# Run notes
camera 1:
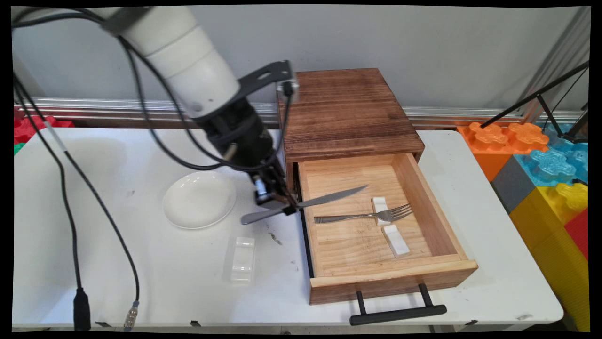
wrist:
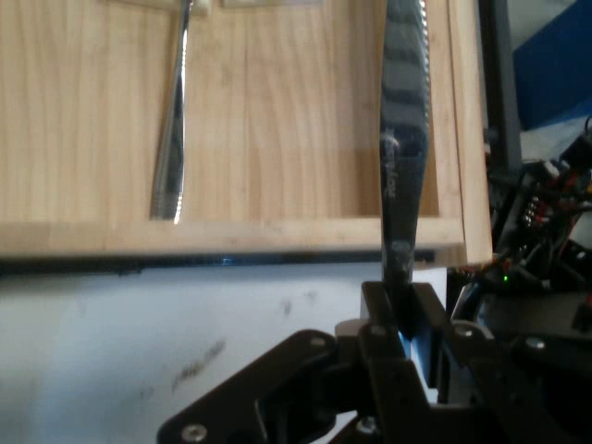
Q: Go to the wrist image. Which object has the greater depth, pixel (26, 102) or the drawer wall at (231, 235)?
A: Looks like pixel (26, 102).
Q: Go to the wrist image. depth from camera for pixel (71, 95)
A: Around 39.0 cm.
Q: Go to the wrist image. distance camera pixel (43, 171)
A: 38.0 cm.
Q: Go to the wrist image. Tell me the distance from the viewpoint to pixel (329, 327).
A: Pixel (329, 327) sits about 41.6 cm away.
